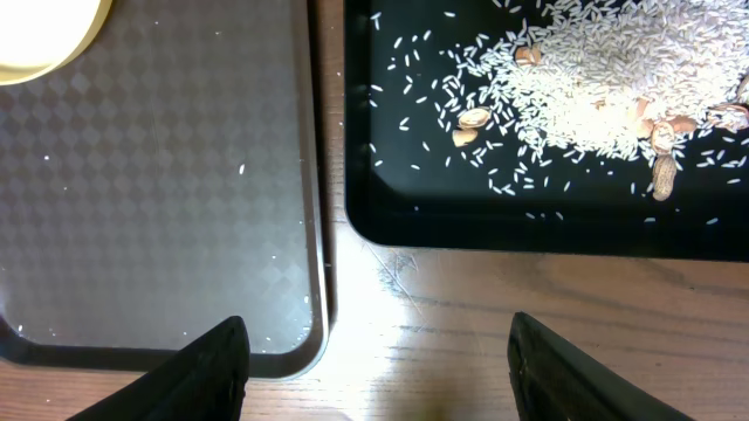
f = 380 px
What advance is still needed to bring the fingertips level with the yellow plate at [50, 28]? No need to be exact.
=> About 21 centimetres, forward only.
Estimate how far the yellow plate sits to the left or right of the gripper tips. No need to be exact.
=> That's 22 centimetres left.
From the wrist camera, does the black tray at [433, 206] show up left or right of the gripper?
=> I'm going with right.
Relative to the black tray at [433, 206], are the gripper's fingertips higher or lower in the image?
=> In the image, the gripper's fingertips appear lower than the black tray at [433, 206].
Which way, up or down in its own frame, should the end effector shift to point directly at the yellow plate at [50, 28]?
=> You'd move up.
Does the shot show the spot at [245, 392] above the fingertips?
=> No.
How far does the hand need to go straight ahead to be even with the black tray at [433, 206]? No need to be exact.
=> 16 centimetres or so.
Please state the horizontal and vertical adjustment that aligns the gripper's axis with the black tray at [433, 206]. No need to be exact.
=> You'd move 4 centimetres right and 3 centimetres down.
